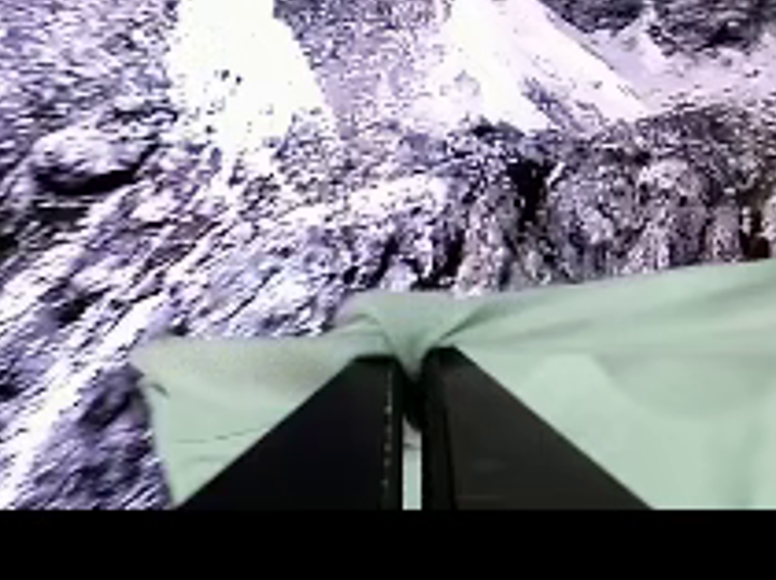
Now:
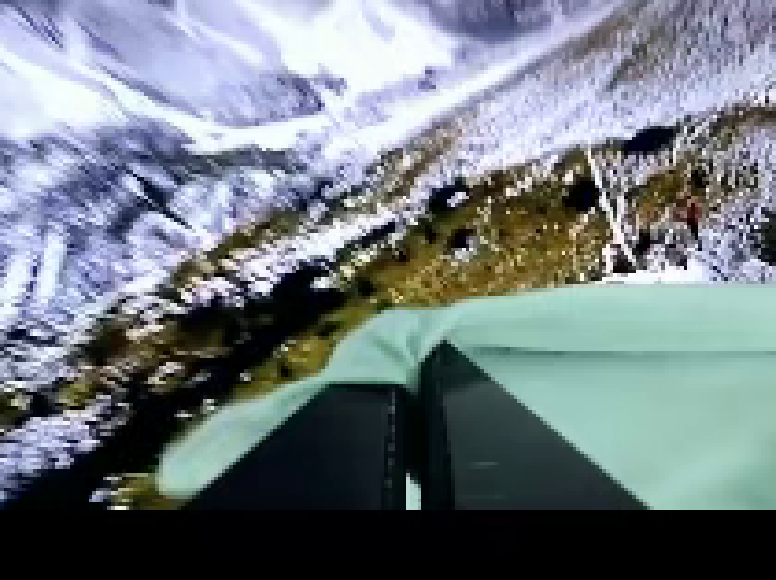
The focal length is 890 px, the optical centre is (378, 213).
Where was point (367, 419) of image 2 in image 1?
on the gripper
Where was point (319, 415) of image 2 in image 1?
on the gripper
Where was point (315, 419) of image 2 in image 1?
on the gripper
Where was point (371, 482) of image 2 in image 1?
on the gripper
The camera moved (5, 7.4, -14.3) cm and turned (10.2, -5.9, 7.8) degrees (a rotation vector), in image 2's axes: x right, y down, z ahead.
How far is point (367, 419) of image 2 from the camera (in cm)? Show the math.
Same point in image 1: it moves with the camera, so can't triangulate
Estimated depth ≈ 12.5 cm
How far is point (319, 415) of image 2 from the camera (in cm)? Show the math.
Same point in image 1: it moves with the camera, so can't triangulate
Estimated depth ≈ 12.5 cm
